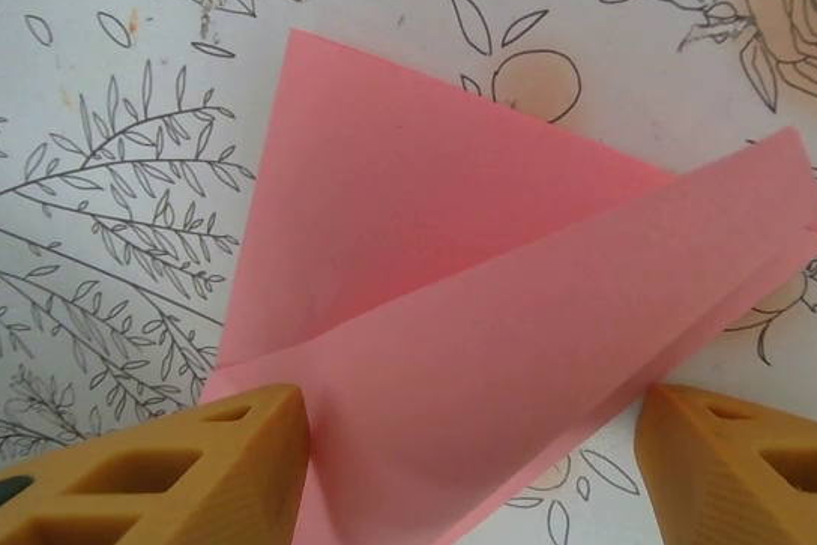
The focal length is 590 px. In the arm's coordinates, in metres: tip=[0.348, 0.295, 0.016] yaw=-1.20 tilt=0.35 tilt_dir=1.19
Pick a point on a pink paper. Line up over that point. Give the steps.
Pink paper: at (472, 280)
Going straight down, the gripper lands at: (479, 412)
Gap right in the picture ≈ -0.001 m
Gap up in the picture ≈ 0.022 m
Picture right, in the arm's axes = (cos(yaw), sin(yaw)) = (cos(-1.20), sin(-1.20)) = (0.362, -0.932)
Picture up, in the arm's axes = (-sin(yaw), cos(yaw)) = (0.932, 0.362)
Move = gap right · picture right + gap up · picture up = -0.001 · (0.362, -0.932) + 0.022 · (0.932, 0.362) = (0.020, 0.009) m
Target = tip + move = (0.348, 0.295) + (0.020, 0.009) = (0.368, 0.304) m
Length of the move = √(0.020² + 0.009²) = 0.022 m
Already lined up (within 0.02 m)? 0.022 ≥ 0.02, so no
